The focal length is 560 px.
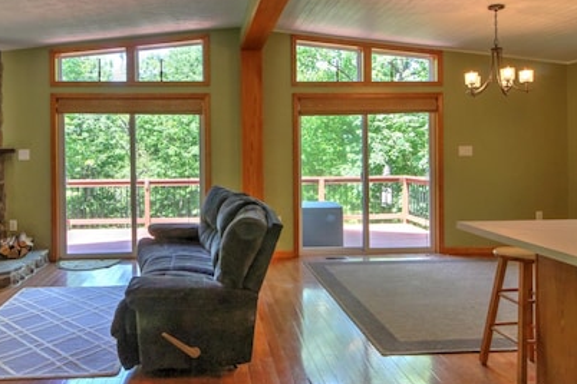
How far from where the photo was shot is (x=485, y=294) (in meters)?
5.07

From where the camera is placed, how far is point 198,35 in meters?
6.83

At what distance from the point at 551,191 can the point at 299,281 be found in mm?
3942

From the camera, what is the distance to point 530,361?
329cm

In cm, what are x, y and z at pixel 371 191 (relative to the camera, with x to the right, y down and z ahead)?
(104, 0, 739)

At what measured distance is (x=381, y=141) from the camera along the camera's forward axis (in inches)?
291

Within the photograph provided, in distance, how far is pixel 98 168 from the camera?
21.9ft

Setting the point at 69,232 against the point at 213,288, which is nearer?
the point at 213,288

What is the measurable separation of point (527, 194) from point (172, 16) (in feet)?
16.3

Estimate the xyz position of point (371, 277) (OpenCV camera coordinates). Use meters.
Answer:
(0.82, 0.87, 5.78)

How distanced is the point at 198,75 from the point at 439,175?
3.29 meters

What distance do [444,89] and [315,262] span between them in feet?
9.12

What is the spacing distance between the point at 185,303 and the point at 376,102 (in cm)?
497

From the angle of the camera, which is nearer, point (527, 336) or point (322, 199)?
point (527, 336)

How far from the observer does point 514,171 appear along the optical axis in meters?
7.60

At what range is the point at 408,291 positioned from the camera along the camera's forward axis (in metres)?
5.14

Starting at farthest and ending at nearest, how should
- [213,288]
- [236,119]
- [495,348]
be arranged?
1. [236,119]
2. [495,348]
3. [213,288]

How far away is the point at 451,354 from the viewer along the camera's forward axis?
11.3 ft

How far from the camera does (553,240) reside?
94.9 inches

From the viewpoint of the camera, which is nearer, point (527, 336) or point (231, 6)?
point (527, 336)

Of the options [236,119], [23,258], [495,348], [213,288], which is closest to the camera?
[213,288]

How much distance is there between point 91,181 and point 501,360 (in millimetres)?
5028

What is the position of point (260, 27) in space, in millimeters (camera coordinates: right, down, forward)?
(-288, -1607, 5631)
